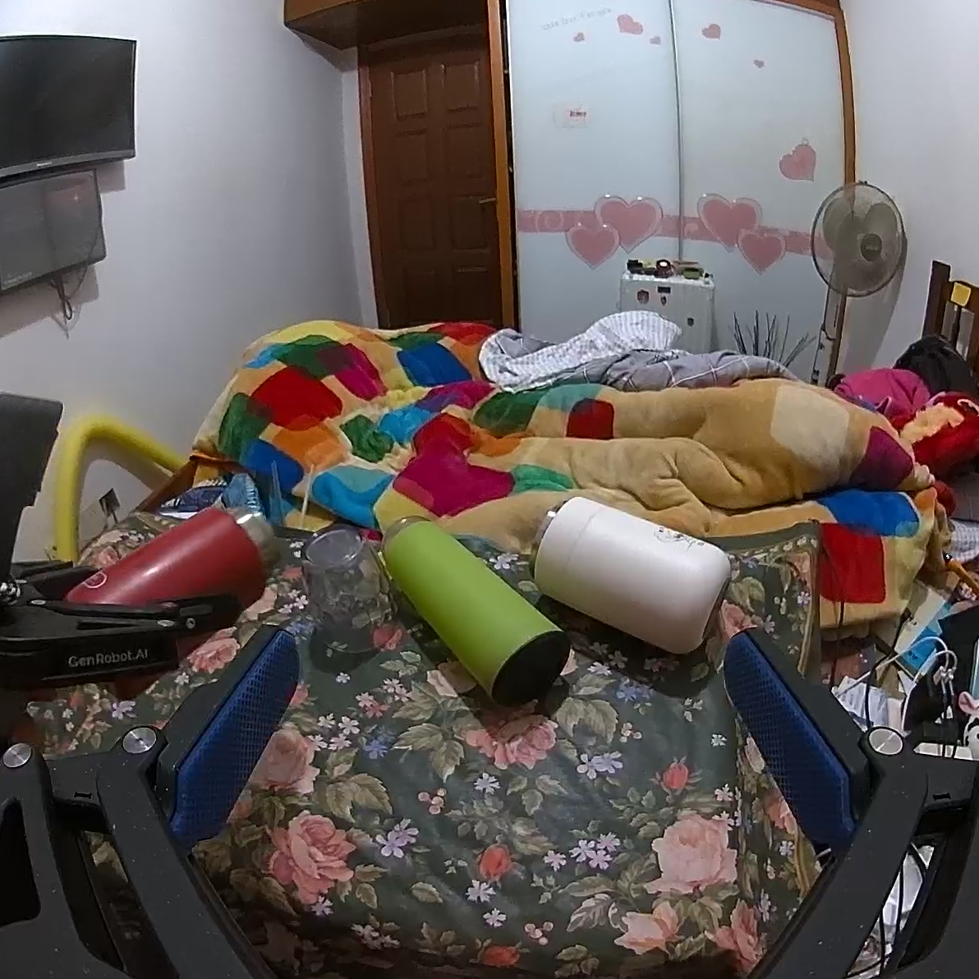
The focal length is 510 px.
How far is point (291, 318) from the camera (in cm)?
218.2
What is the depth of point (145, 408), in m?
1.340
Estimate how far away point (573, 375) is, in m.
0.929
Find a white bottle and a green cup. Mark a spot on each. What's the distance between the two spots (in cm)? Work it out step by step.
White bottle: pixel (647, 579), depth ≈ 33.0 cm
Green cup: pixel (497, 635), depth ≈ 31.5 cm
Difference across the image ≈ 10.6 cm
Depth difference = 33.0 - 31.5 = 1.5 cm
Distance = √(difference across the image² + depth difference²) = √(10.6² + 1.5²) = 10.7 cm
